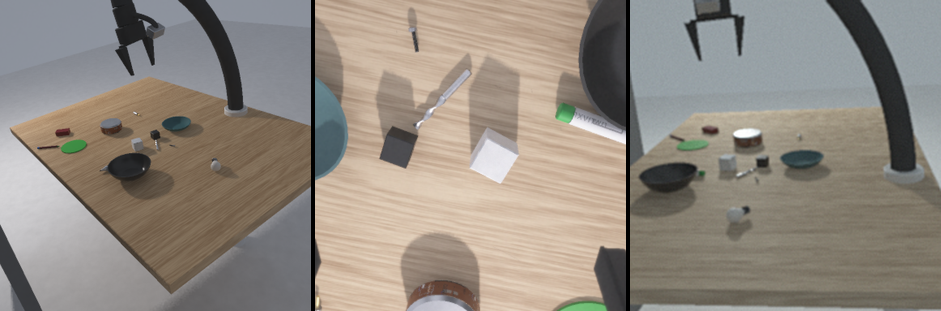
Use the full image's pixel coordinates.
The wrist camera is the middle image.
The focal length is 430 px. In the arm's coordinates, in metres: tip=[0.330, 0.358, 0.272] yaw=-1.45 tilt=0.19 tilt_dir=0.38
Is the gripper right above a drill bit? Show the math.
Drill bit: at (444, 96)
Where the gripper would land: (479, 75)
Offset right in the picture ≈ -0.030 m
Offset up in the picture ≈ -0.018 m
Picture right, in the arm's axes = (cos(yaw), sin(yaw)) = (cos(-1.45), sin(-1.45)) = (0.121, -0.993)
Picture up, in the arm's axes = (-sin(yaw), cos(yaw)) = (0.993, 0.121)
Move = offset right · picture right + offset up · picture up = -0.030 · (0.121, -0.993) + (-0.018) · (0.993, 0.121) = (-0.022, 0.028) m
New position = tip + move = (0.330, 0.358) + (-0.022, 0.028) = (0.308, 0.386) m
Distance to move = √((-0.022)² + 0.028²) = 0.036 m
Lined up (within 0.02 m)? 0.036 ≥ 0.02, so no
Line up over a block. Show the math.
Block: at (494, 155)
Where the gripper would land: (479, 75)
Offset right in the picture ≈ 0.016 m
Offset up in the picture ≈ -0.063 m
Picture right, in the arm's axes = (cos(yaw), sin(yaw)) = (cos(-1.45), sin(-1.45)) = (0.121, -0.993)
Picture up, in the arm's axes = (-sin(yaw), cos(yaw)) = (0.993, 0.121)
Move = offset right · picture right + offset up · picture up = 0.016 · (0.121, -0.993) + (-0.063) · (0.993, 0.121) = (-0.061, -0.024) m
New position = tip + move = (0.330, 0.358) + (-0.061, -0.024) = (0.269, 0.334) m
Distance to move = √((-0.061)² + (-0.024)²) = 0.066 m
Lined up before the move (within 0.02 m)? 0.066 ≥ 0.02, so no
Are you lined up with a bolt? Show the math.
Bolt: at (415, 38)
Where the gripper would land: (479, 75)
Offset right in the picture ≈ -0.057 m
Offset up in the picture ≈ 0.030 m
Picture right, in the arm's axes = (cos(yaw), sin(yaw)) = (cos(-1.45), sin(-1.45)) = (0.121, -0.993)
Picture up, in the arm's axes = (-sin(yaw), cos(yaw)) = (0.993, 0.121)
Move = offset right · picture right + offset up · picture up = -0.057 · (0.121, -0.993) + 0.030 · (0.993, 0.121) = (0.023, 0.060) m
New position = tip + move = (0.330, 0.358) + (0.023, 0.060) = (0.353, 0.418) m
Distance to move = √(0.023² + 0.060²) = 0.064 m
Lined up (within 0.02 m)? 0.064 ≥ 0.02, so no
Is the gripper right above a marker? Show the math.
Marker: at (614, 133)
Where the gripper would land: (479, 75)
Offset right in the picture ≈ 0.123 m
Offset up in the picture ≈ -0.043 m
Picture right, in the arm's axes = (cos(yaw), sin(yaw)) = (cos(-1.45), sin(-1.45)) = (0.121, -0.993)
Picture up, in the arm's axes = (-sin(yaw), cos(yaw)) = (0.993, 0.121)
Move = offset right · picture right + offset up · picture up = 0.123 · (0.121, -0.993) + (-0.043) · (0.993, 0.121) = (-0.028, -0.127) m
New position = tip + move = (0.330, 0.358) + (-0.028, -0.127) = (0.302, 0.231) m
Distance to move = √((-0.028)² + (-0.127)²) = 0.130 m
Lined up (within 0.02 m)? 0.130 ≥ 0.02, so no
